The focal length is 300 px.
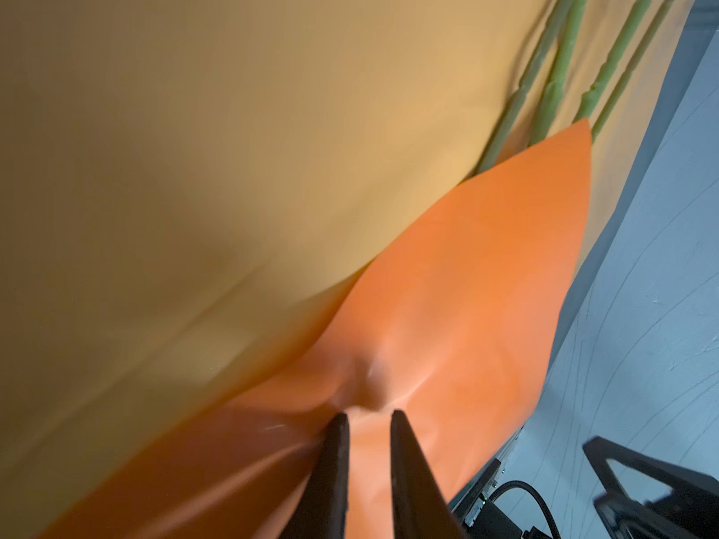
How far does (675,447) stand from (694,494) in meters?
0.42

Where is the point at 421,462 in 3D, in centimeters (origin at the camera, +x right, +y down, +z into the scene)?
(1.5, 4.3, 7.2)

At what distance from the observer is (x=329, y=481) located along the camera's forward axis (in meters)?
0.07

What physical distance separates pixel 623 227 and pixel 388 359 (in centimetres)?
64.4

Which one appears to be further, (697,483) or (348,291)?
(697,483)

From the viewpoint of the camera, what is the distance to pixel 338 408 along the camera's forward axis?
3.64 inches

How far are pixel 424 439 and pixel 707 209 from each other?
64.4 cm

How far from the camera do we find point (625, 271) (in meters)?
0.53

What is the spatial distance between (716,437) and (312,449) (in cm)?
70.6

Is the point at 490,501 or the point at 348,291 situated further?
the point at 490,501

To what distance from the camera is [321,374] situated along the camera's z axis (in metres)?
0.09

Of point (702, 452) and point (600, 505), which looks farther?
point (702, 452)

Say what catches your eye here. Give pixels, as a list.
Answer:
- green stems (562, 70)

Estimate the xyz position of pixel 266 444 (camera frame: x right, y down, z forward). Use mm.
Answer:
(-24, 42, 80)

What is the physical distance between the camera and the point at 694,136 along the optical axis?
0.47 metres

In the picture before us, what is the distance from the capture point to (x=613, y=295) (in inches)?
21.38

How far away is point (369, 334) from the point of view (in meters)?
0.10

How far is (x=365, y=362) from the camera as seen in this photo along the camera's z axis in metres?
0.10
